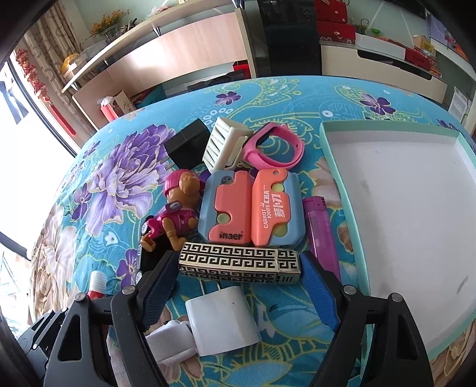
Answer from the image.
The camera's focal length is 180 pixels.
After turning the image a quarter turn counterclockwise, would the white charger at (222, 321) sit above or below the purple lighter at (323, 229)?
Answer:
Below
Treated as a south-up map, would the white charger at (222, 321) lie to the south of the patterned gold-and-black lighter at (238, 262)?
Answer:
No
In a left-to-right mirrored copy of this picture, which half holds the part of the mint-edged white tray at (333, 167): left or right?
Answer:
Left
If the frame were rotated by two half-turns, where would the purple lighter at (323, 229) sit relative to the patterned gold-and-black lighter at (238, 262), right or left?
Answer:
Right
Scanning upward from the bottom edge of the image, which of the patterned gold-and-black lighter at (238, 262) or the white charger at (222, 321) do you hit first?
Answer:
The white charger
